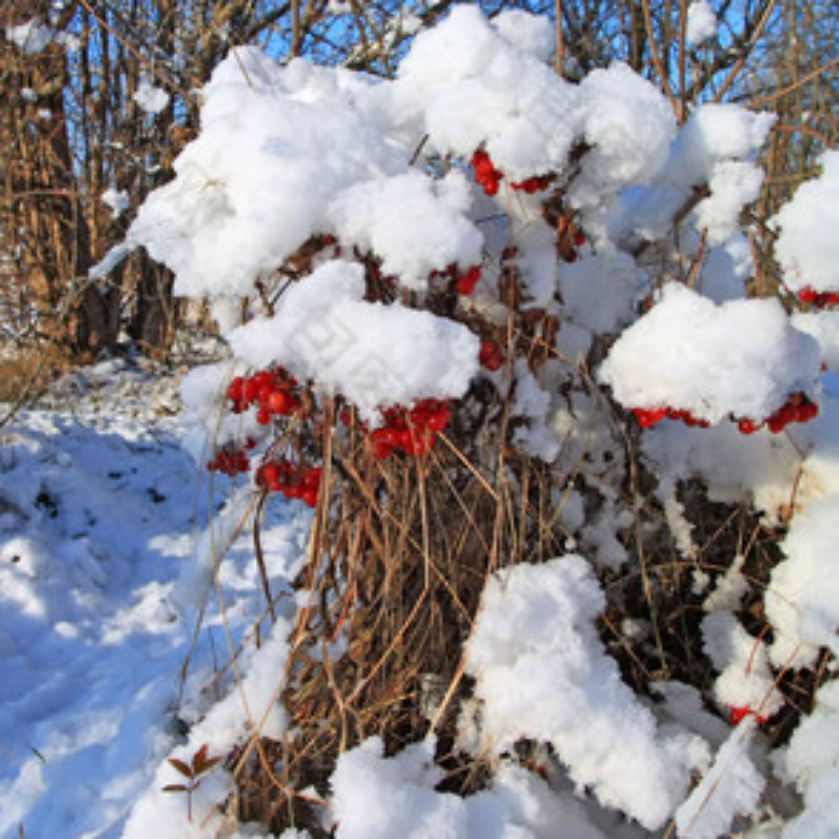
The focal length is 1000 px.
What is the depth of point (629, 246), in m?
0.928
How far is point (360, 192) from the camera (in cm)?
73.8
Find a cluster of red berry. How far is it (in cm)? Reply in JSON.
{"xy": [746, 423], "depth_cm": 73.0}
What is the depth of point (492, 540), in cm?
86.3
